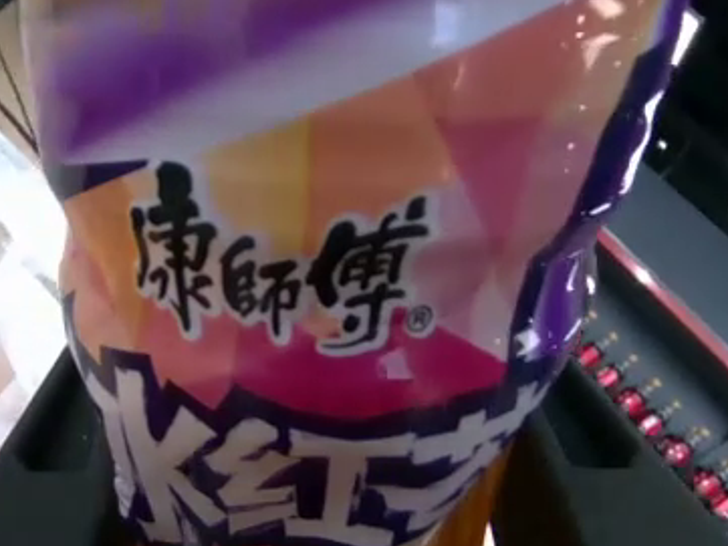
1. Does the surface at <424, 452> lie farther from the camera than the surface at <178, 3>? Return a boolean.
true
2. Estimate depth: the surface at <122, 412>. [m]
approximately 0.067 meters
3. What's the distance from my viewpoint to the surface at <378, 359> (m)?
approximately 0.063 meters
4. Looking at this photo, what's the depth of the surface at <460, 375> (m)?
approximately 0.067 meters
